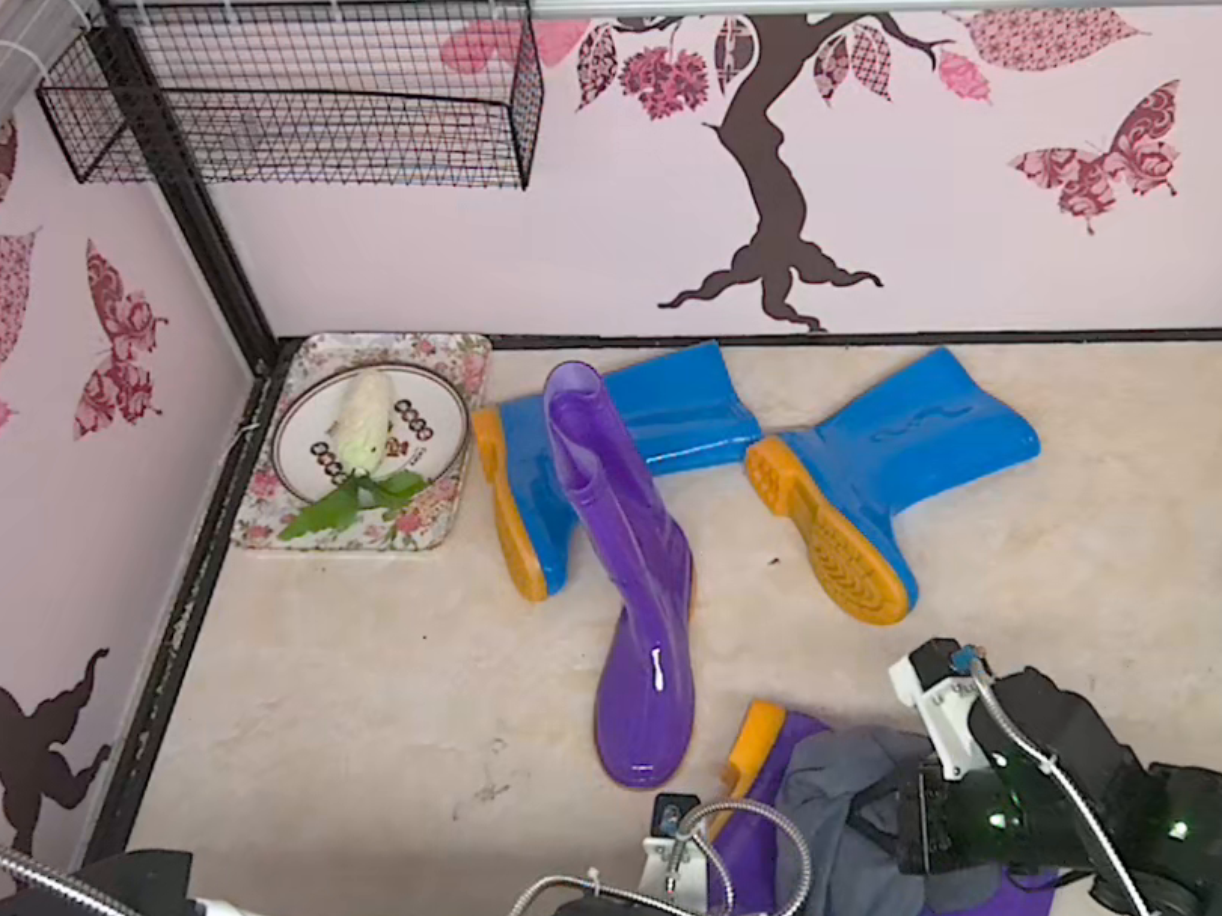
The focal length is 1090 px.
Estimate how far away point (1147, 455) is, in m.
1.132
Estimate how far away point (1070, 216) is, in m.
1.179
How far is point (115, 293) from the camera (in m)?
0.989
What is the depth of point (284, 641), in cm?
99.8
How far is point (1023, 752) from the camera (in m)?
0.594
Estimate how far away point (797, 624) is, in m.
0.999
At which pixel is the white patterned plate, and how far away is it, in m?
(430, 427), 1.139 m
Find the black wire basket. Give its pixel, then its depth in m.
(321, 53), 0.948 m
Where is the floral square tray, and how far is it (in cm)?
(363, 443), 108.3 cm
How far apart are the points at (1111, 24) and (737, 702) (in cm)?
70.3
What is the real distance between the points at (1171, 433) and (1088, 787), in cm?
65.0
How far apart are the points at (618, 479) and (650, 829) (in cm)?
29.3
